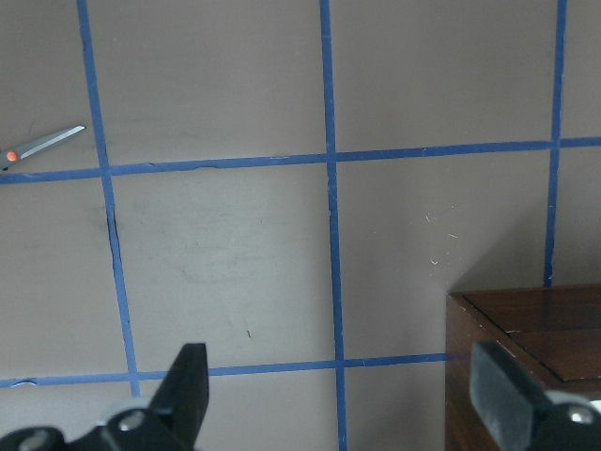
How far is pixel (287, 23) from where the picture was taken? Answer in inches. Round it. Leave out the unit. 17
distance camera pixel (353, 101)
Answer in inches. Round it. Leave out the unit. 18
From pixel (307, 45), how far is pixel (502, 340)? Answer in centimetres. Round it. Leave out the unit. 33
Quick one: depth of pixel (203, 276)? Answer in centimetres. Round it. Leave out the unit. 48
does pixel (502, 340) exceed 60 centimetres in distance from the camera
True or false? false
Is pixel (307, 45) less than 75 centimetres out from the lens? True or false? true
